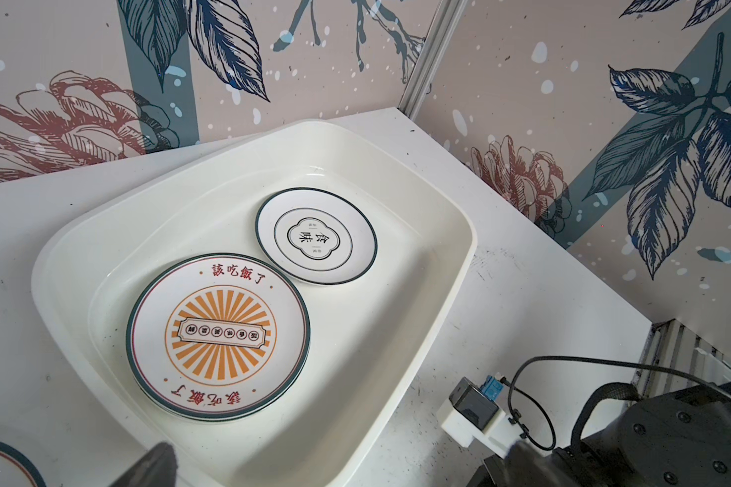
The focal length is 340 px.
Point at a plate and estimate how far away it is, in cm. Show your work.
Pixel: (217, 329)
Opposite edges: (127, 332), (308, 341)
Size in the image = √((308 - 127)² + (341 - 332)²) = 181 px
True size ≈ 17.8 cm
Distance = focal length · true size / size in the image = 340 · 17.8 / 181 = 33.4 cm
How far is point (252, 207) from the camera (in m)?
0.488
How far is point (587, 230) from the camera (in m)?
0.707
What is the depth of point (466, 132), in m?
0.819
